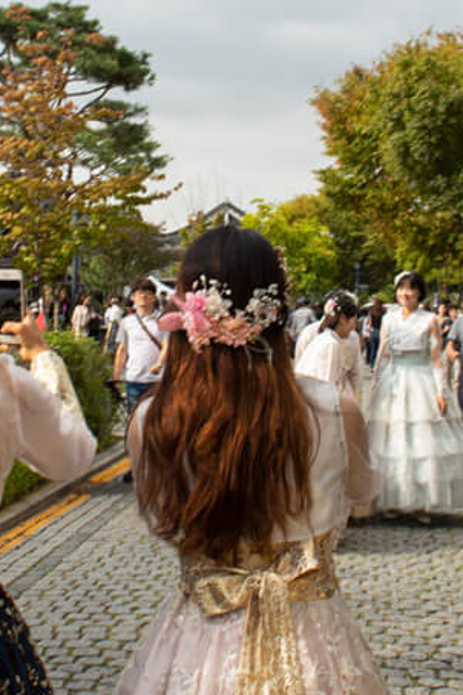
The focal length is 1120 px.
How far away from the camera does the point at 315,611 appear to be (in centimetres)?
242

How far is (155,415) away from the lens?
94.4 inches

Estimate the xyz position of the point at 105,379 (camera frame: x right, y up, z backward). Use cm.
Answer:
(-151, -38, -1336)

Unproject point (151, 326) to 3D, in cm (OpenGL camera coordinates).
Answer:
(-73, 20, -1008)

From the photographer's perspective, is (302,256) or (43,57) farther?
(302,256)

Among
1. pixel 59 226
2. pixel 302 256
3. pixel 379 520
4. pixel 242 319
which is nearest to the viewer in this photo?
pixel 242 319

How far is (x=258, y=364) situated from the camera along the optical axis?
2.36m

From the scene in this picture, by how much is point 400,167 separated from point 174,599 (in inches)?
1047

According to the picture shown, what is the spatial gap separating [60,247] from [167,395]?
78.6ft

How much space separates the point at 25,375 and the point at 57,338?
32.3 feet

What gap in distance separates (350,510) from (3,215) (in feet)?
78.7

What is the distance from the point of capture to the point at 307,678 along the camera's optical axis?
2.34 m

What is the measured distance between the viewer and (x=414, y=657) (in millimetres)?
5539

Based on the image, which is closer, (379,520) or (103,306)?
(379,520)

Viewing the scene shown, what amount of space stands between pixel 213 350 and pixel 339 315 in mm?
5294

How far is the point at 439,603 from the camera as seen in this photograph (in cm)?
659

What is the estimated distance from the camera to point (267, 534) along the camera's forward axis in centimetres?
236

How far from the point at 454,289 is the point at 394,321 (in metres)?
41.1

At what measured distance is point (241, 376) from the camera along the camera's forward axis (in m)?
2.36

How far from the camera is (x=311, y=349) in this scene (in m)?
7.78

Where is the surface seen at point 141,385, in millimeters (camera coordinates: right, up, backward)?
(-836, -351, -10408)

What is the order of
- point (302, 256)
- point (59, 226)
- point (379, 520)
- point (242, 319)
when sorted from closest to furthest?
point (242, 319) → point (379, 520) → point (59, 226) → point (302, 256)
